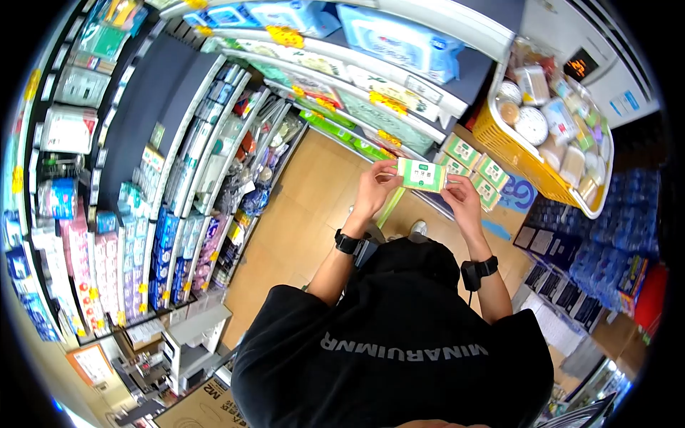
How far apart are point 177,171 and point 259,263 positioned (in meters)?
1.10

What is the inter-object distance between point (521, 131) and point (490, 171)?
0.972 ft

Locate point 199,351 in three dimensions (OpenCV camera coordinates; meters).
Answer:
(-1.741, 1.733, 1.957)

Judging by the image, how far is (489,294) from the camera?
377 millimetres

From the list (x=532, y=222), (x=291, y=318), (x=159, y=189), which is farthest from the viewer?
(x=532, y=222)

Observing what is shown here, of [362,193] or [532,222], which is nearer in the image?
[362,193]

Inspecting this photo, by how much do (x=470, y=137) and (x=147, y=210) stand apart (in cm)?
142.8

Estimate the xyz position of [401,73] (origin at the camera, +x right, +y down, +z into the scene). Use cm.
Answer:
(10.1, -22.6, 29.5)

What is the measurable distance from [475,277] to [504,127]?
309mm

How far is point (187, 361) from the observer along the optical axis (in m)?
1.68

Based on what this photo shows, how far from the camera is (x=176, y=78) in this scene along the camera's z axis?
2.459ft

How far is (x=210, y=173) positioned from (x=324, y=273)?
1.03 m

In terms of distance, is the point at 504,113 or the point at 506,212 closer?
the point at 504,113

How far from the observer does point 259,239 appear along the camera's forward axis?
1.82m

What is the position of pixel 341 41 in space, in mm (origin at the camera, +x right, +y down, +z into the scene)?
(6, -299, 297)

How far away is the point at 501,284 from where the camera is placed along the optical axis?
0.37 meters

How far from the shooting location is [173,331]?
140.8cm

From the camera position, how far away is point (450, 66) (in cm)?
23.9

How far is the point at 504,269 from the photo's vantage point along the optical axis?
133.4 centimetres

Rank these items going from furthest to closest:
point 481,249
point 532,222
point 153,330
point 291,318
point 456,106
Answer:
point 532,222 > point 153,330 > point 481,249 > point 291,318 > point 456,106

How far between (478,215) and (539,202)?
5.016 ft

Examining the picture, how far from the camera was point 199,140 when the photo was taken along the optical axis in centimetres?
93.9

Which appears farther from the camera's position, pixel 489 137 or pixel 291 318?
pixel 489 137
